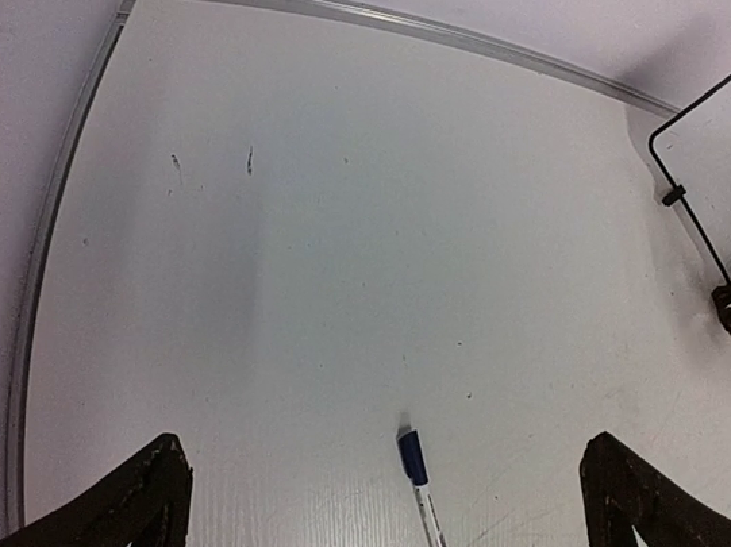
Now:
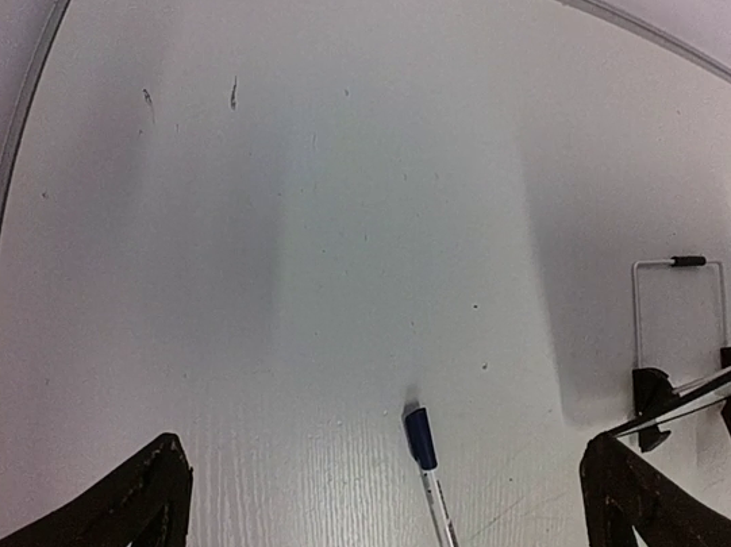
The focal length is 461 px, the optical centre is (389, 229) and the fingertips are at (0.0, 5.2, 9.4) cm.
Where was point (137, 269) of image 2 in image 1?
[165, 307]
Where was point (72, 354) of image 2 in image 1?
[104, 378]
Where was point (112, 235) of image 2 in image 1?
[145, 278]
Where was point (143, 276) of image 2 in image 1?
[171, 313]
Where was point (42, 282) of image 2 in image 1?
[81, 317]
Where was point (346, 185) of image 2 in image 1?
[346, 240]
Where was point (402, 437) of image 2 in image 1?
[397, 456]
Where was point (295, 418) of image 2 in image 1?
[302, 438]
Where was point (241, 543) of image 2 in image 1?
out of view
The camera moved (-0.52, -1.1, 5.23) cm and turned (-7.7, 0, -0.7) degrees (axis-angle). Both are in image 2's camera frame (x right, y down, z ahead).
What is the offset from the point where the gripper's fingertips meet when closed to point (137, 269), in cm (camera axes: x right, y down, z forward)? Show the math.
In image 1: (165, 307)
Lens distortion: too large to triangulate
Estimated depth ≈ 25.8 cm
Right of the camera ≈ -15.8 cm
Down from the camera ≈ 2.5 cm
Offset = (right, down, depth) - fingertips = (-15.8, 2.5, 25.8) - (0.0, 5.2, 9.4) = (-15.8, -2.7, 16.4) cm
Between the fingers? no
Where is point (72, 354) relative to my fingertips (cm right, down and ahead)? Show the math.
In image 1: (104, 378)
Lens distortion: too large to triangulate
Estimated depth ≈ 23.1 cm
Right of the camera ≈ -19.6 cm
Down from the camera ≈ 7.7 cm
Offset = (right, down, depth) - fingertips = (-19.6, 7.7, 23.1) - (0.0, 5.2, 9.4) = (-19.6, 2.5, 13.7) cm
Between the fingers? no
